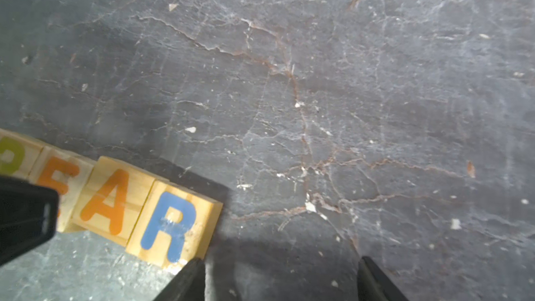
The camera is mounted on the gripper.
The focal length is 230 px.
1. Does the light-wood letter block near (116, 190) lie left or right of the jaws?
left
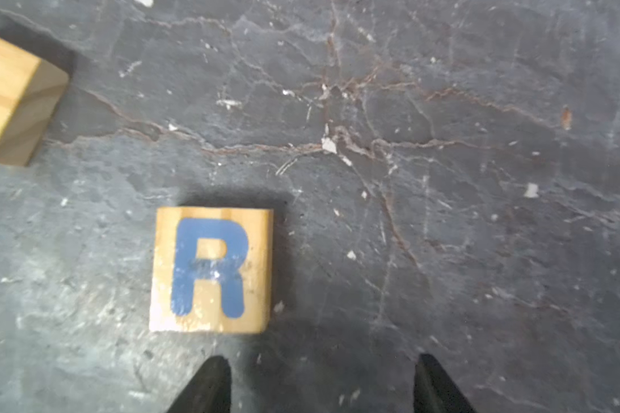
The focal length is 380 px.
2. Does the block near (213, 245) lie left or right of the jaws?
left
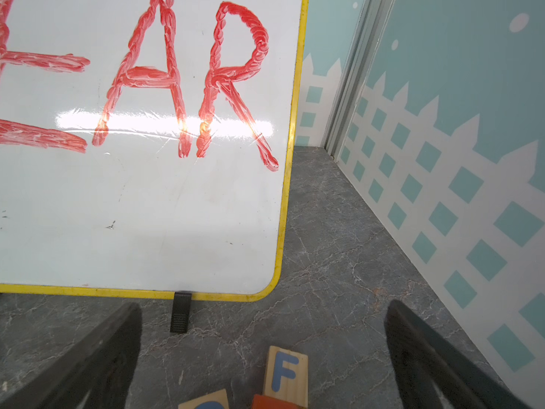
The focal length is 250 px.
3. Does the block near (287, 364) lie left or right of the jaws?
right
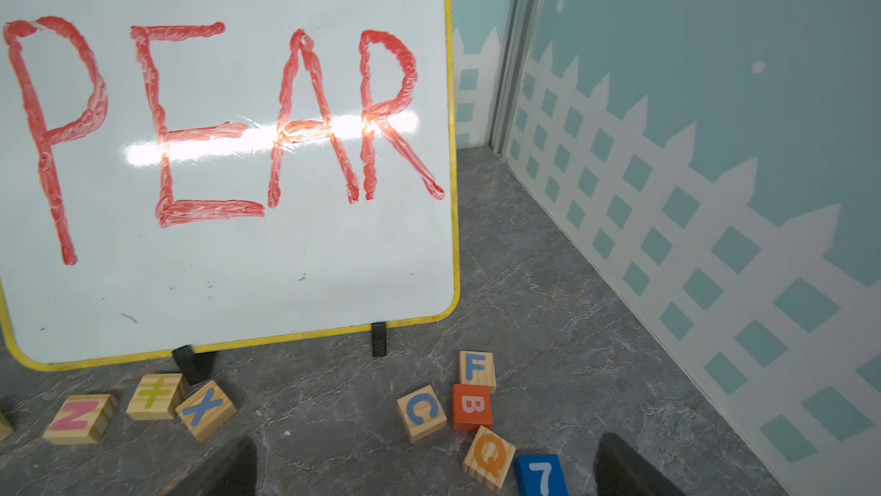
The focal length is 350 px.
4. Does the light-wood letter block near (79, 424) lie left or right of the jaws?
left
